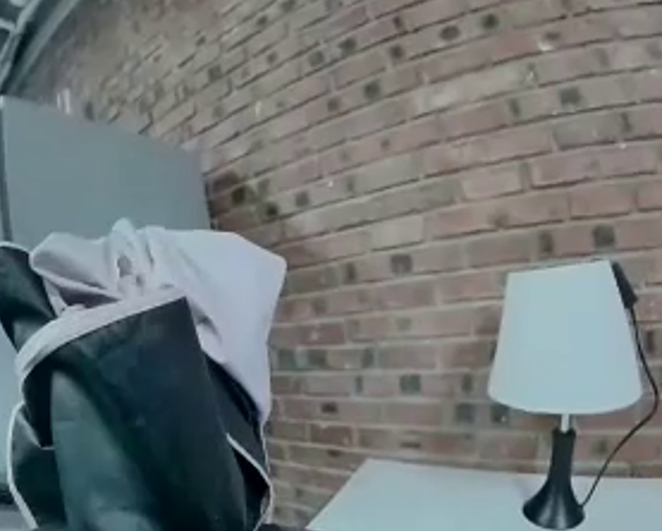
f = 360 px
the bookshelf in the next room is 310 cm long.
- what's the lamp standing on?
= a white tabletop
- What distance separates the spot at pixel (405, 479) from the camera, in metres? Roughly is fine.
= 0.66
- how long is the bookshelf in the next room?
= 310 cm
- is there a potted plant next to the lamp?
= no, there's no potted plant next to the lamp.
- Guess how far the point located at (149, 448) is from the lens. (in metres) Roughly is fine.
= 0.07
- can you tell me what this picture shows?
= a bundle of black and pale fabric in front of a grey panel on the left, and a lamp with a white shade and black base on a white surface to the right, all against a brick wall.
